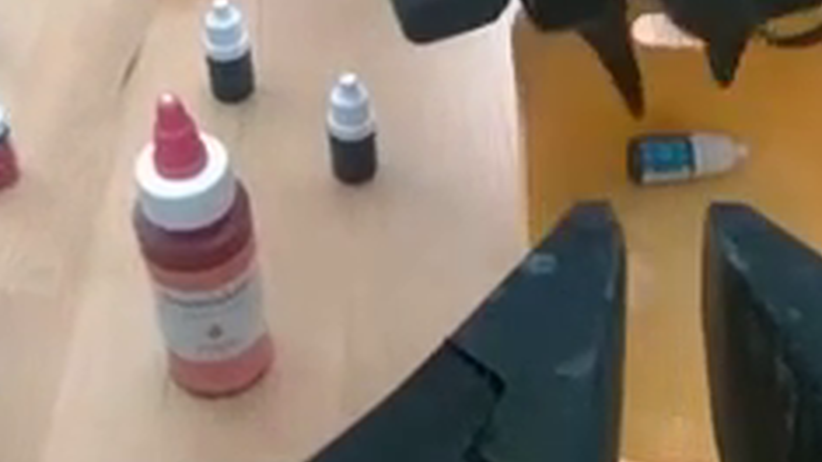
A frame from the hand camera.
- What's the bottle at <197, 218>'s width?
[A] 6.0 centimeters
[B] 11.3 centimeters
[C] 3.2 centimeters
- [C] 3.2 centimeters
